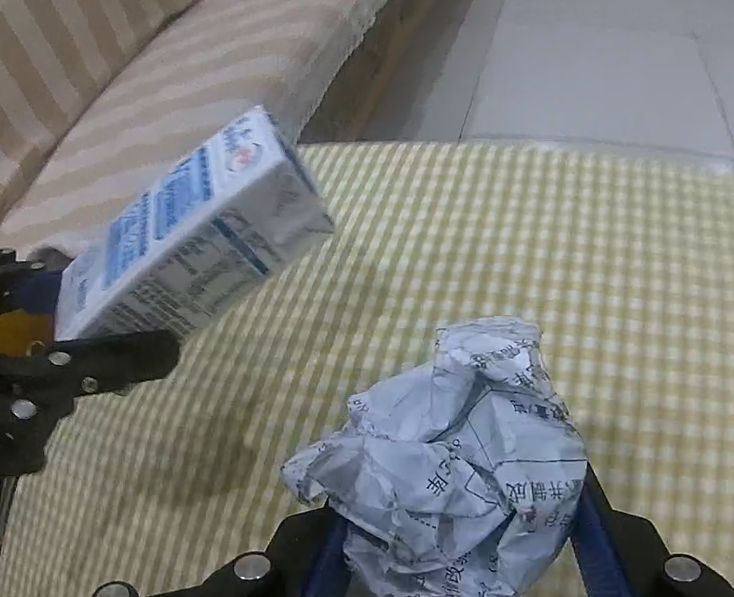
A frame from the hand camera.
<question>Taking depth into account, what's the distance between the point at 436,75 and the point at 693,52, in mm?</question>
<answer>711</answer>
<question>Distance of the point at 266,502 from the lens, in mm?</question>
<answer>211</answer>
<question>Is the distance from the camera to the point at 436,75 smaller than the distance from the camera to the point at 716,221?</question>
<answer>No</answer>
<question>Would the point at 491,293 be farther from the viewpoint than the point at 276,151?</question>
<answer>Yes</answer>
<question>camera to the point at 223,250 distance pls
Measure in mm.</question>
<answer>158</answer>
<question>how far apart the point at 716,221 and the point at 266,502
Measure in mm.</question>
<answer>274</answer>
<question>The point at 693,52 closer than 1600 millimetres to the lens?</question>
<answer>Yes</answer>
